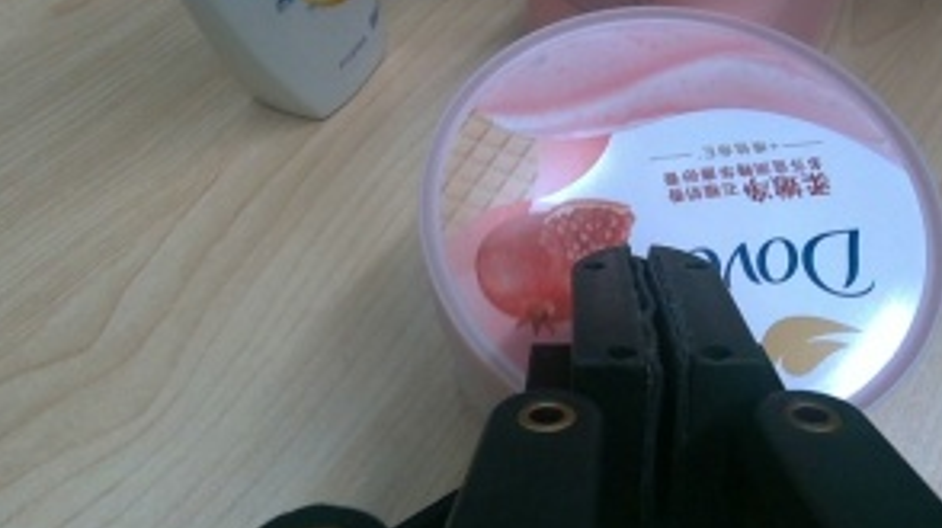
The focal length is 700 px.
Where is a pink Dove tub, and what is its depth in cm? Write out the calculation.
Position in the image: (655, 126)
Endpoints: (424, 203), (940, 207)
Size in the image = √((940 − 424)² + (207 − 203)²) = 516 px
True size ≈ 8.9 cm
Distance from the camera = focal length × true size ÷ size in the image = 700 × 8.9 ÷ 516 = 12.1 cm
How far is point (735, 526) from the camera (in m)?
0.079
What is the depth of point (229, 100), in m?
0.218
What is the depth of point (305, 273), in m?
0.191
